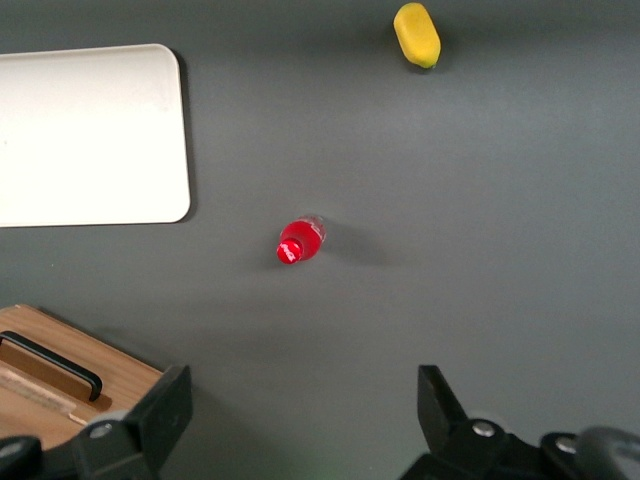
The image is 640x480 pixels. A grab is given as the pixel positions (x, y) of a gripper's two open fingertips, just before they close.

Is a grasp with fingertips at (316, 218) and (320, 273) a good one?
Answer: No

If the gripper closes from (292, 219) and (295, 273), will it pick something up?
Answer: Yes

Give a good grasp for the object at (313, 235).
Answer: [[266, 232], [326, 256]]

